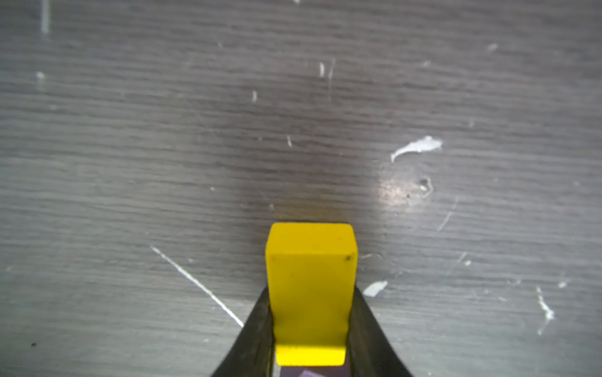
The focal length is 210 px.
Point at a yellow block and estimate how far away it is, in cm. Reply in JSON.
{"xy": [310, 252], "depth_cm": 6.8}
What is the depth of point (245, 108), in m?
0.07
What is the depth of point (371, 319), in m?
0.07
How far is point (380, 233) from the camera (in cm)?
8.1
